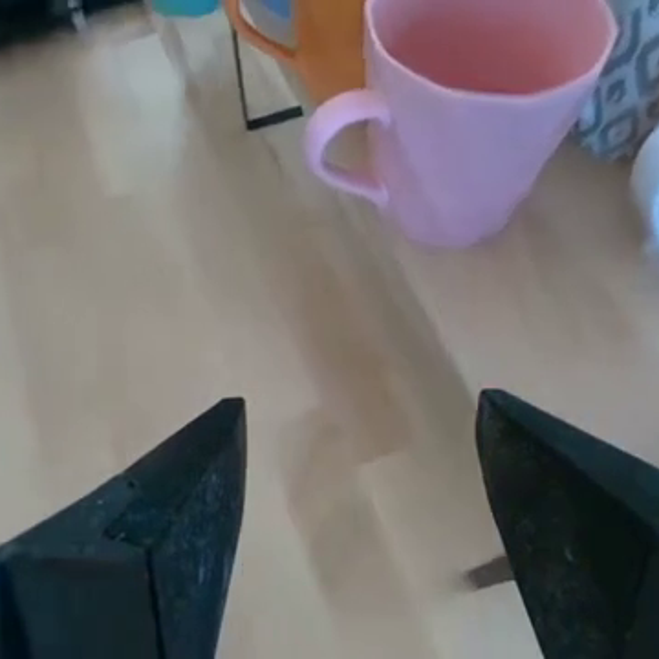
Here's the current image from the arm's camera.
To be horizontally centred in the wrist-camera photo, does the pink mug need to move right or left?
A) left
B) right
A)
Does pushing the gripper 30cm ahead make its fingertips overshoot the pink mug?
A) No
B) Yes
B)
